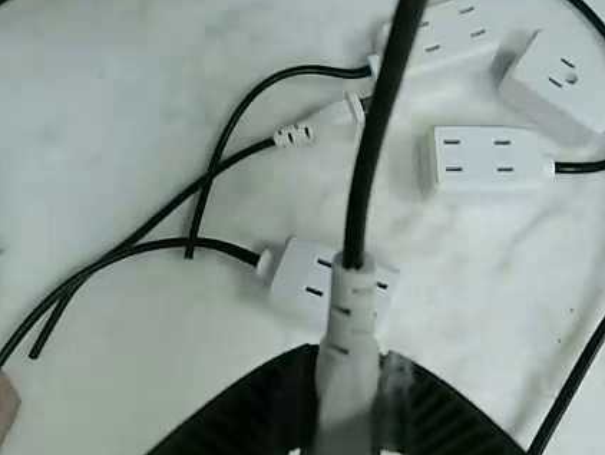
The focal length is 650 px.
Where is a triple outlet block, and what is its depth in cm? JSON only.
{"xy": [491, 160], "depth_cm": 28.0}
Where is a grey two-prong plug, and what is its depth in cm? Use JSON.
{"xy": [340, 438], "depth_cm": 12.2}
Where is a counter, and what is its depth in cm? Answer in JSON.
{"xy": [122, 114], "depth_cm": 27.8}
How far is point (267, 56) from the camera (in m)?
0.298
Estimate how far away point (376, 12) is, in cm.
31.5
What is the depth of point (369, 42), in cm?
30.9
